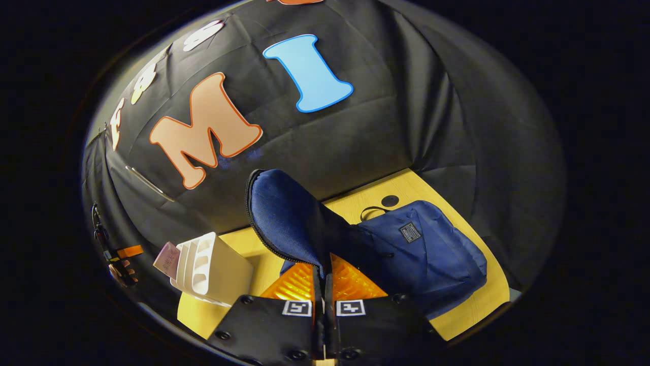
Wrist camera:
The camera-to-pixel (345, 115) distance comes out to 38.5 centimetres.
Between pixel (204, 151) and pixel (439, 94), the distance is 76.6 centimetres.
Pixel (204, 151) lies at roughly 38.3 centimetres from the camera.
